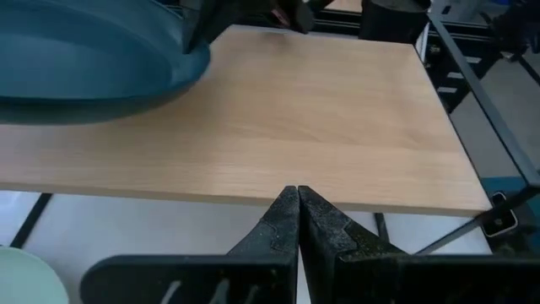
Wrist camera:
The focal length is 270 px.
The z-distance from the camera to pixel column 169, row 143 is 19.9 centimeters.
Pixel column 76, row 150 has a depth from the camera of 18.8 centimeters.
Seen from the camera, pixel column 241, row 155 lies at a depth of 19.7 centimeters.
